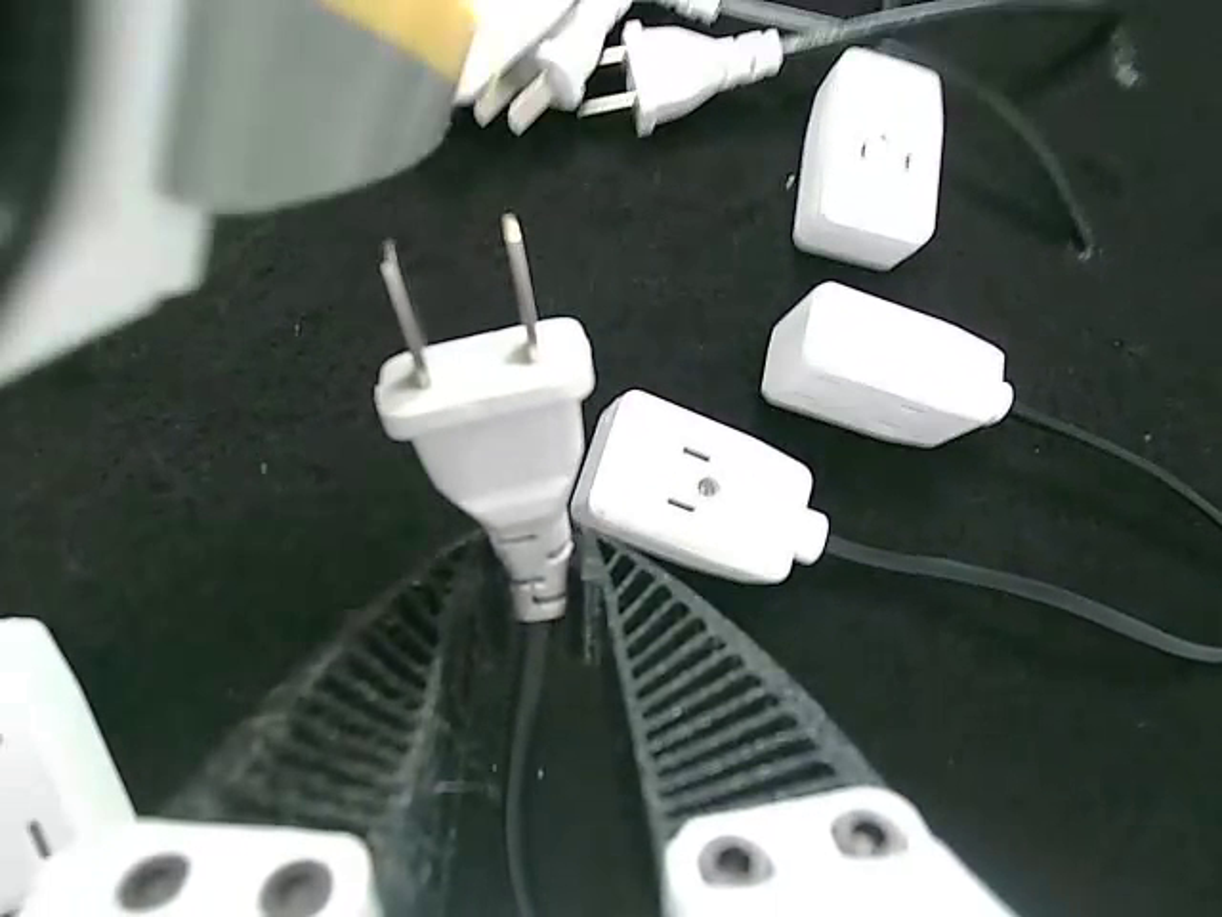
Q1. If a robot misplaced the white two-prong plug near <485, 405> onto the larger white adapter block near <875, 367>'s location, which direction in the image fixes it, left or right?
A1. left

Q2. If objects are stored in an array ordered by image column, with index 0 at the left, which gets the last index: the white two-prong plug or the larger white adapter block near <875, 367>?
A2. the larger white adapter block

